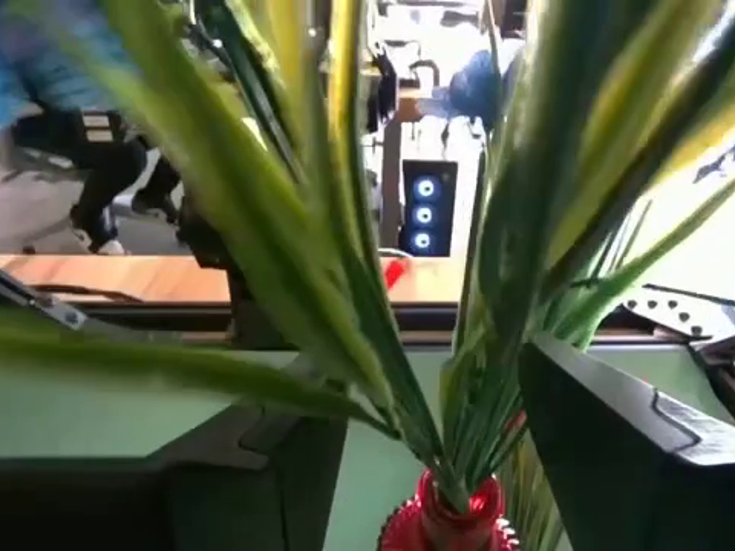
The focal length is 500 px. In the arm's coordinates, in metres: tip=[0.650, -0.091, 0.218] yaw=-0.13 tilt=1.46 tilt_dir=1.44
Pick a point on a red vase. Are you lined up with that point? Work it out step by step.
Red vase: at (461, 530)
Spot straight below the gripper: (439, 423)
Offset right in the image ≈ 0.015 m
Offset up in the image ≈ 0.017 m (measured parallel to the ground, though from here the point appears below the landing spot)
Image right, in the arm's axes = (cos(yaw), sin(yaw)) = (cos(-0.13), sin(-0.13)) = (0.992, -0.130)
Image up, in the arm's axes = (-sin(yaw), cos(yaw)) = (0.130, 0.992)
Move = offset right * image right + offset up * image up = 0.015 * (0.992, -0.130) + 0.017 * (0.130, 0.992) = (0.017, 0.015) m
Target = tip + move = (0.650, -0.091) + (0.017, 0.015) = (0.667, -0.076) m
Distance to move = sqrt(0.017^2 + 0.015^2) = 0.023 m
Lined up (within 0.02 m)? 0.023 >= 0.02, so no
